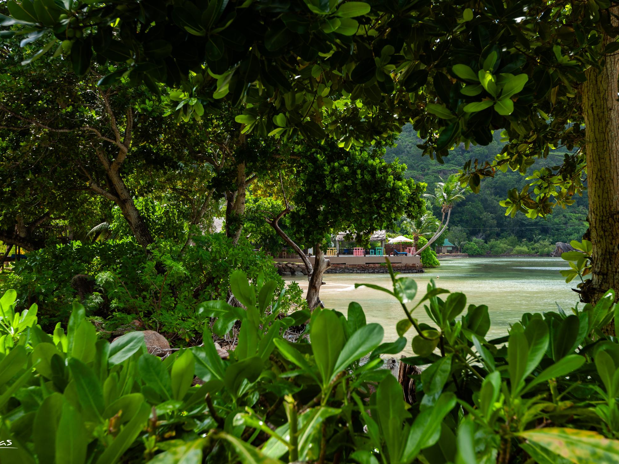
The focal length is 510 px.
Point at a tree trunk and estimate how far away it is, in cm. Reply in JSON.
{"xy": [605, 182], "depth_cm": 477.6}
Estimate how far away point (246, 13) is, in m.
3.144
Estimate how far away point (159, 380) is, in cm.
263.1
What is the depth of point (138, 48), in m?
3.204
